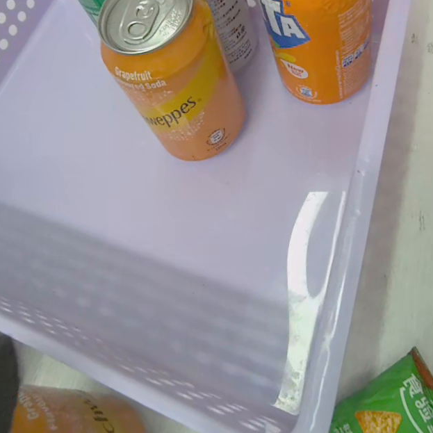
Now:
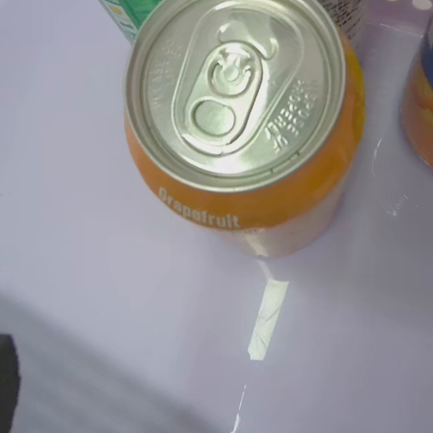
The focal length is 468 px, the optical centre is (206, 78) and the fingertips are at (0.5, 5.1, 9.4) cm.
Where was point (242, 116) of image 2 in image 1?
[149, 26]
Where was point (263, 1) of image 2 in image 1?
out of view
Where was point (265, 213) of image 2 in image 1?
[163, 68]
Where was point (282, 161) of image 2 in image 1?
[166, 40]
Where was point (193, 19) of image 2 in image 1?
out of view
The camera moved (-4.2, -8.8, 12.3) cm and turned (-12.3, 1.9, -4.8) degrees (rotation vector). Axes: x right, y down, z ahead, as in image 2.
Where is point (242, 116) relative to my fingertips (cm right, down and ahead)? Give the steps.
Match in image 1: (149, 26)
Lens distortion: small
Corrected for the turn = (149, 26) rotated by (12.3, -1.9, 4.8) degrees = (139, -86)
Shift in y = -86 - 116 = -202 px
Pixels from centre = -86 - 78 = -164 px
Depth = (focal length × move down - pixels from centre × move ahead) / shift = (468 × (-8.8) - (-164) × 12.3) / (-202) = (-4118.4 - (-2017.2)) / (-202) = -2101.2 / (-202) = 10.4 cm
Right of the camera = (x - centre x) × depth / focal length = (242 - 206) × 10.4 / 468 = 0.8 cm
Down from the camera = (y - centre y) × depth / focal length = (116 - 78) × 10.4 / 468 = 0.8 cm
From the fingertips = (right, down, depth) - fingertips = (0.8, 0.8, 10.4) - (0.5, 5.1, 9.4) = (0.3, -4.3, 1.0) cm
Between the fingers? no
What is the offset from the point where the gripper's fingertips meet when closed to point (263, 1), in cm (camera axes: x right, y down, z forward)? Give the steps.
Match in image 1: out of view, so can't triangulate
Depth ≈ 12.4 cm
Right of the camera = (x - centre x) × depth / focal length = (263 - 206) × 12.4 / 468 = 1.5 cm
Down from the camera = (y - centre y) × depth / focal length = (1 - 78) × 12.4 / 468 = -2.0 cm
From the fingertips = (right, down, depth) - fingertips = (1.5, -2.0, 12.4) - (0.5, 5.1, 9.4) = (1.0, -7.1, 3.0) cm
Between the fingers? no
